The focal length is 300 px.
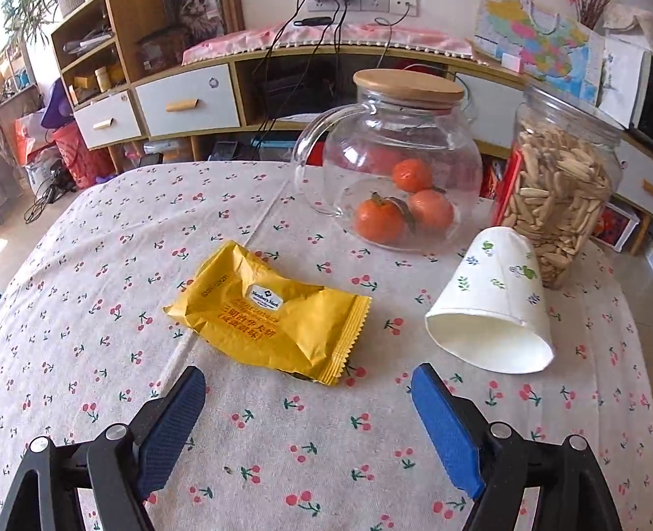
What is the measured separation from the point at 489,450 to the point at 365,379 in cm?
11.1

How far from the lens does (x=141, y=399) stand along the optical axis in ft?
0.504

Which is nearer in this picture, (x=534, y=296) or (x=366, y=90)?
(x=534, y=296)

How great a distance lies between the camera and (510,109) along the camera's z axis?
56.0 centimetres

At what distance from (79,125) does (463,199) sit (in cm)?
135.5

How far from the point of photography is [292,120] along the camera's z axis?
75.5 centimetres

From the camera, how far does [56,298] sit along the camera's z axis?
216 millimetres

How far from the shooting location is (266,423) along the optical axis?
0.496ft

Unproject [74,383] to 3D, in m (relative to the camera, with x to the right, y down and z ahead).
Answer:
(-0.192, 0.085, 0.157)

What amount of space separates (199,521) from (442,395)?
0.144 m

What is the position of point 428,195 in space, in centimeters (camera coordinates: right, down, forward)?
(7.7, -5.4, 21.6)

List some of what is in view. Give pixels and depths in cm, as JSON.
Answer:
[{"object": "cherry-print tablecloth", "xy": [295, 457], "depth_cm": 13.8}, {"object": "crumpled yellow snack wrapper", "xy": [271, 317], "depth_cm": 19.1}, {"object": "tipped-over white paper cup", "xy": [494, 305], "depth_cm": 14.1}]

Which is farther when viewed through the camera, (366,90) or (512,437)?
(366,90)

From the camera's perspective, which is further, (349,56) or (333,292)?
(349,56)

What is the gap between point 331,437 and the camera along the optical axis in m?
0.146

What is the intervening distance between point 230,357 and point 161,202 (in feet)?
0.724

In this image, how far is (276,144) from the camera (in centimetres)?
82.6

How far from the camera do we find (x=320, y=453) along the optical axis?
0.140 m
